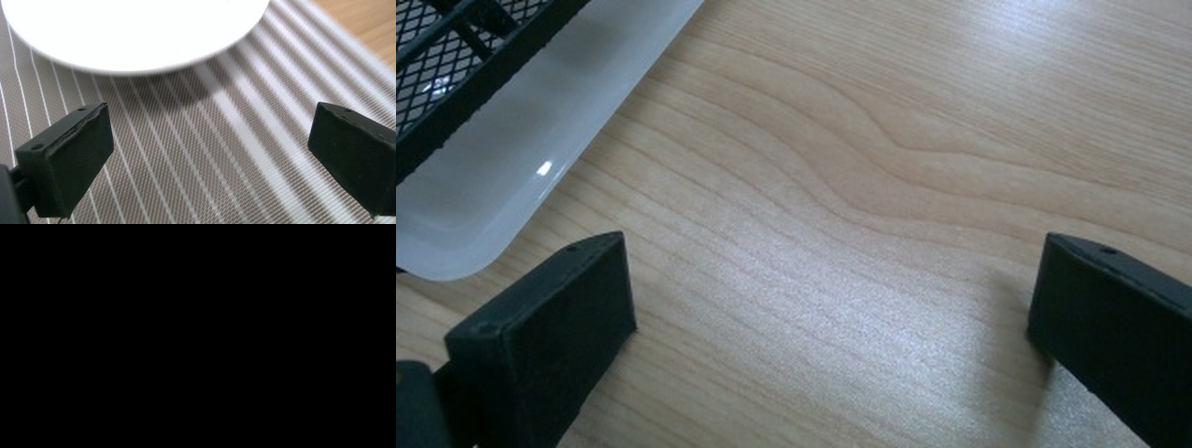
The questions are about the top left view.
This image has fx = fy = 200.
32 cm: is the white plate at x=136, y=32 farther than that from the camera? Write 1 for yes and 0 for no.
0
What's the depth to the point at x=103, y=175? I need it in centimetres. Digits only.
13.1
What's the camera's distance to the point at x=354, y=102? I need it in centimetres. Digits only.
15.9
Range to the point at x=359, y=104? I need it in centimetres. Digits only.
15.8
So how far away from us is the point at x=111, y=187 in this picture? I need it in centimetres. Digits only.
12.8
